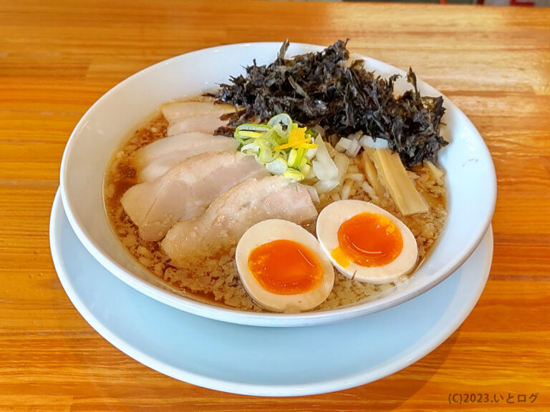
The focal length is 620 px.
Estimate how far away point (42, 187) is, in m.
0.363
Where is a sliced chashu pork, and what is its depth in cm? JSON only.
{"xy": [238, 216], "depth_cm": 32.8}
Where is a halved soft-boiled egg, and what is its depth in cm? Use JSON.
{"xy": [366, 242], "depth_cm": 31.7}
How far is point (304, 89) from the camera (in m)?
0.372
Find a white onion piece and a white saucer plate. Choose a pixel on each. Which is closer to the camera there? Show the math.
White onion piece: pixel (324, 162), depth ≈ 33.9 cm
White saucer plate: pixel (261, 346), depth ≈ 27.6 cm
Compare the depths: 27.6 < 33.9
Closer to the camera: white saucer plate
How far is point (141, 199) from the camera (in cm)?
33.6
